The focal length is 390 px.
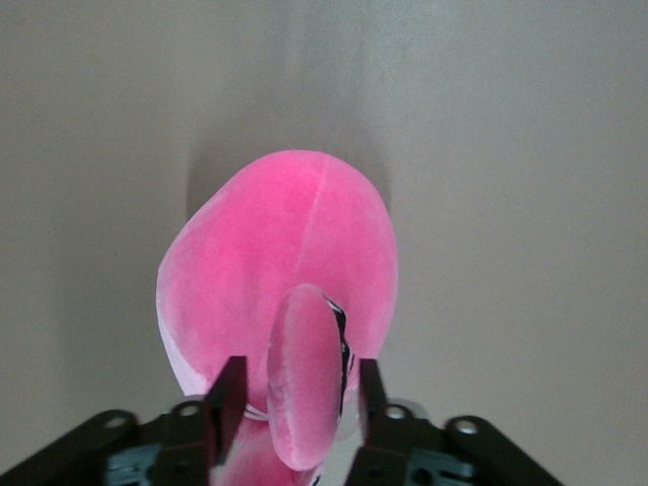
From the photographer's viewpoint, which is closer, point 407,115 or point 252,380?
point 252,380

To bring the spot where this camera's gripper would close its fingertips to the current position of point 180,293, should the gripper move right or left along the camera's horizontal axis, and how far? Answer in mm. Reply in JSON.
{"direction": "left", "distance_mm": 57}

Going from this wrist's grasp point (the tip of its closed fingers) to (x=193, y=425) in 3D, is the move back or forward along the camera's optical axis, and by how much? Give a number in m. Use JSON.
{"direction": "back", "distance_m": 0.055}

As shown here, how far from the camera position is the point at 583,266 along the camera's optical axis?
0.976 ft

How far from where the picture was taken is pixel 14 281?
32.7cm

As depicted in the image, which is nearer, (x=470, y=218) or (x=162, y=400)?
(x=470, y=218)

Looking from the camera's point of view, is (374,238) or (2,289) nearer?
(374,238)

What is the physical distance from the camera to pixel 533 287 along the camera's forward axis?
0.997 ft

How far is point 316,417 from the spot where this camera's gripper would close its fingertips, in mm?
23

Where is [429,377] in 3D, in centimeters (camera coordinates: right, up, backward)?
(8.7, -11.0, -33.1)

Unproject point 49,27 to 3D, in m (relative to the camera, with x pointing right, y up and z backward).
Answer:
(-0.193, 0.152, -0.271)

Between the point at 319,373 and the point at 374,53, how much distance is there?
216 millimetres

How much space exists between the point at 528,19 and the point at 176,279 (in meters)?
0.268

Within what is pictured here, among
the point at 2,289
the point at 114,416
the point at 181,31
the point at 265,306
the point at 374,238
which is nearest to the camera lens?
the point at 114,416

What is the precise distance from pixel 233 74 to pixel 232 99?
0.017 meters

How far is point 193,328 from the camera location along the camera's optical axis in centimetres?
17.7

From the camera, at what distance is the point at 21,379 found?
0.355 metres

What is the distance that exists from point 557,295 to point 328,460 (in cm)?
24.7

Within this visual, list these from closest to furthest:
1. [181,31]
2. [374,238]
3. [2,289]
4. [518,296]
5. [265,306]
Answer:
[265,306] < [374,238] < [181,31] < [518,296] < [2,289]

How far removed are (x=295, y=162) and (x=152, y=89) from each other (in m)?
0.144

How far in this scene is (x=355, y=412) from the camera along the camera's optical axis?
1.116 ft

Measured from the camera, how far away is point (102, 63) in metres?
0.275

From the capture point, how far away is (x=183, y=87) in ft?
0.907

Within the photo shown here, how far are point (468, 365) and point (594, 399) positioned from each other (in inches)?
4.52

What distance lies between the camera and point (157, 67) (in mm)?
274

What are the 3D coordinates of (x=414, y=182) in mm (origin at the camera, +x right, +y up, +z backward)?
(64, 47, -286)

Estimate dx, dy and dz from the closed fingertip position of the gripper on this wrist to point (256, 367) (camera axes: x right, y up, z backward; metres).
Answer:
(-0.019, 0.012, 0.000)
